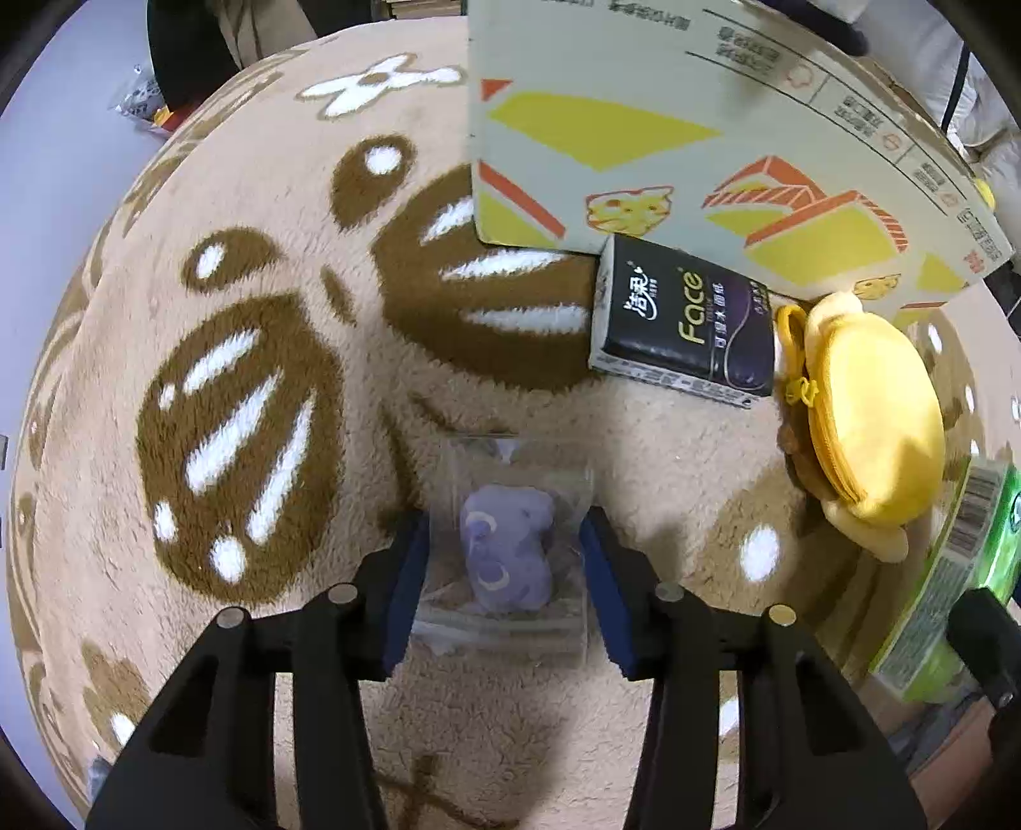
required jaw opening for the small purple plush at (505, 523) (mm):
23
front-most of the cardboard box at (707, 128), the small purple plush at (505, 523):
cardboard box
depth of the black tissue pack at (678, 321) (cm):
11.0
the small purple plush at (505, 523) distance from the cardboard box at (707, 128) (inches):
4.9
